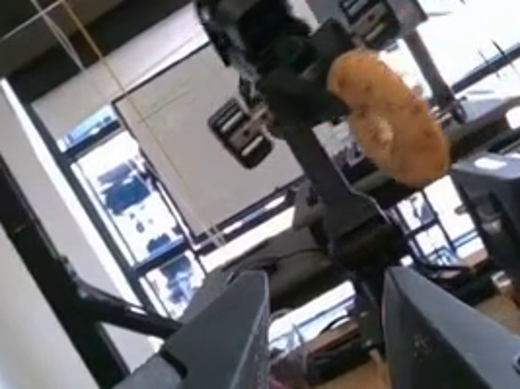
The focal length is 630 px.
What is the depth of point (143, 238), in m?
3.766
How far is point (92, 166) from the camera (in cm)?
376.9
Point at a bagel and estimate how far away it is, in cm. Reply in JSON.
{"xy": [396, 129], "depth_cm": 41.1}
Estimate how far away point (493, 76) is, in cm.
359.4
